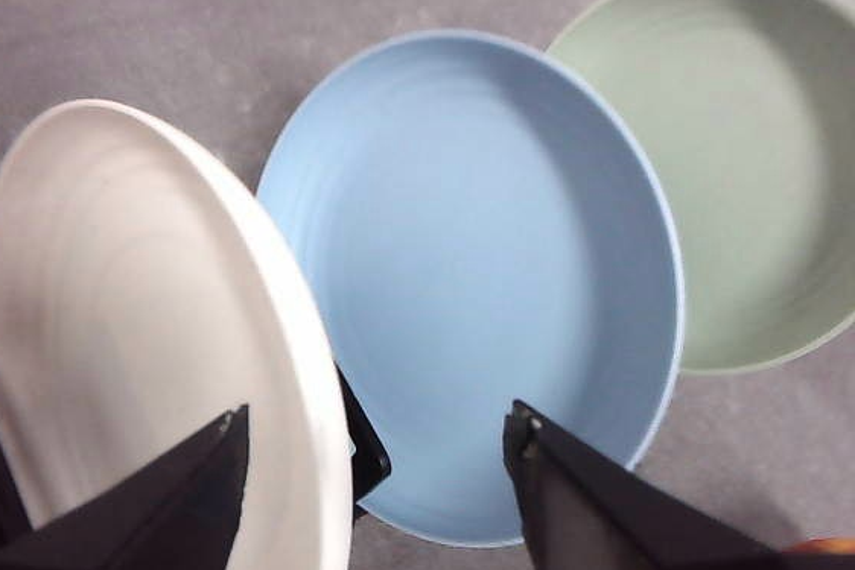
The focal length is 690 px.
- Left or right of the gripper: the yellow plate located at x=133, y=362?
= left
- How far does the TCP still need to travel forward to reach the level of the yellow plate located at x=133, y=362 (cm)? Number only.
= 9.8
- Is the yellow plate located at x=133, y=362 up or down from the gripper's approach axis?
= down
